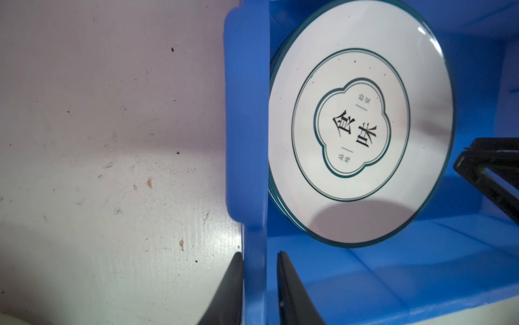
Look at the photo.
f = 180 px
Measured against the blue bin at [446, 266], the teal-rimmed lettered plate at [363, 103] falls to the left in the image.
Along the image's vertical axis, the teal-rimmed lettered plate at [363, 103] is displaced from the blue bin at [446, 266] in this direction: up.
